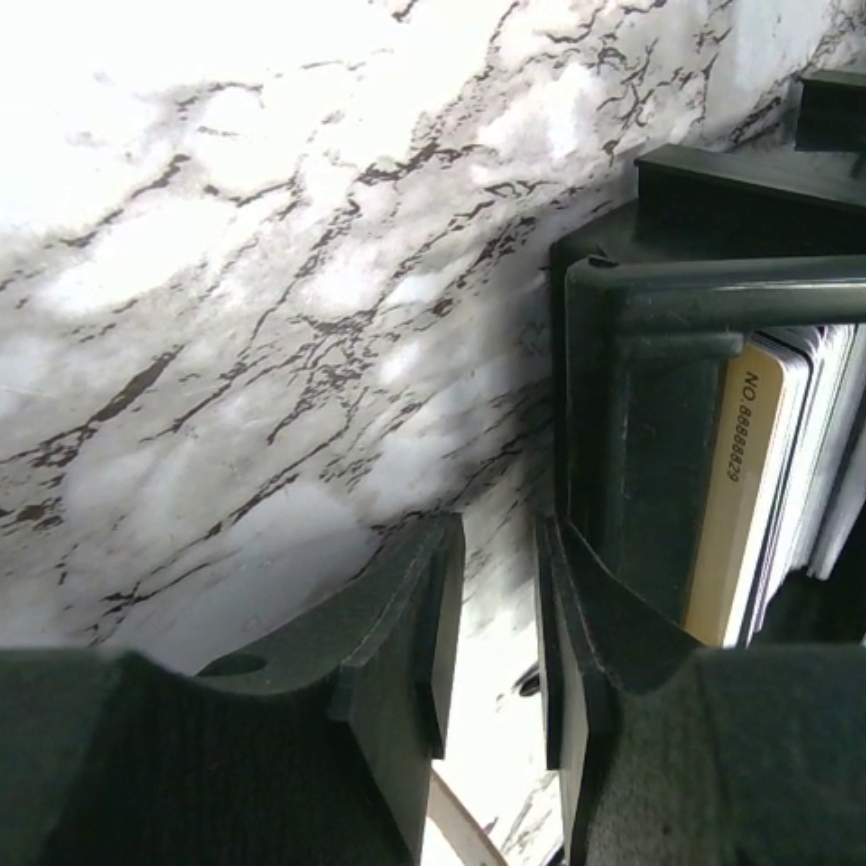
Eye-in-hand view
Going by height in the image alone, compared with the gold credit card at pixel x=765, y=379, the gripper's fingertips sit lower.
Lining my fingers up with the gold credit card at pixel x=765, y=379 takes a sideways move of 0.05 meters to the right.
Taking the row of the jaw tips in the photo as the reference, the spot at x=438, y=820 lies below it.
